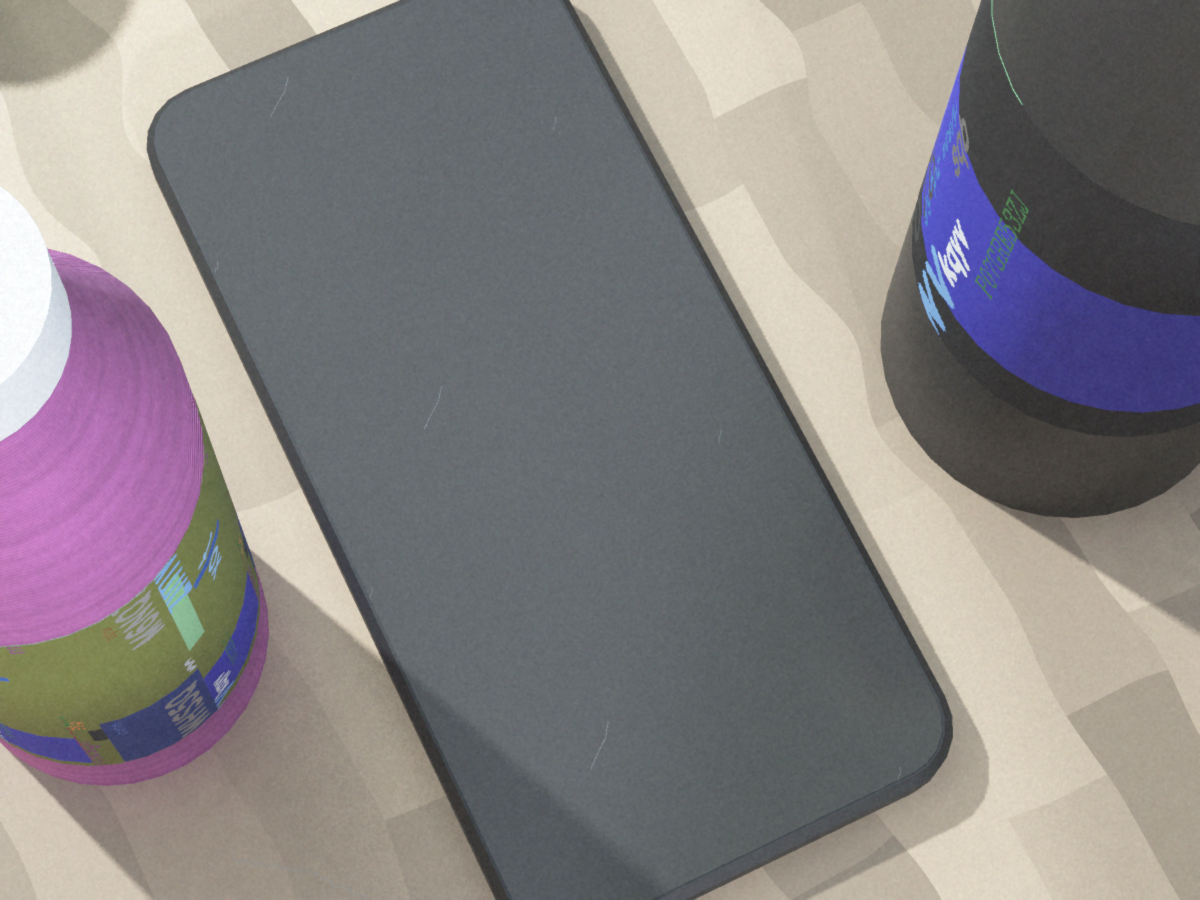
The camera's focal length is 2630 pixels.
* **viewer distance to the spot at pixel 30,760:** 15.9 in.
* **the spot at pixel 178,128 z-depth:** 17.3 in.
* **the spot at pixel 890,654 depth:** 16.2 in.
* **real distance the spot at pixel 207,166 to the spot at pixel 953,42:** 5.1 in.
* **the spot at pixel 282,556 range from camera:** 16.6 in.
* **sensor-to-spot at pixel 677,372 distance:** 16.8 in.
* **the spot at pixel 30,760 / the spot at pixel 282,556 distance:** 2.0 in.
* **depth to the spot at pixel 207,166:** 17.2 in.
